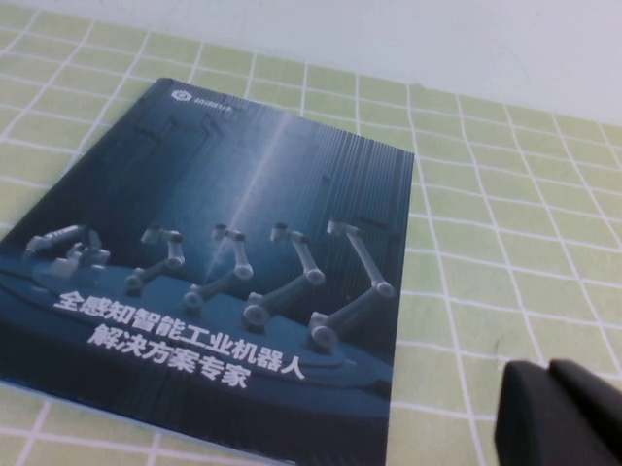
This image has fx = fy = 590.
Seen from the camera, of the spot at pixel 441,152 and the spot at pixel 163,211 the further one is the spot at pixel 441,152.
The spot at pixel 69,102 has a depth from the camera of 43 centimetres.
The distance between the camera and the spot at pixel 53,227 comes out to 33 centimetres.
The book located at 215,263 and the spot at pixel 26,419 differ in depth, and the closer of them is the spot at pixel 26,419.
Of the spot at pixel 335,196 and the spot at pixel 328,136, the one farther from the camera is the spot at pixel 328,136.
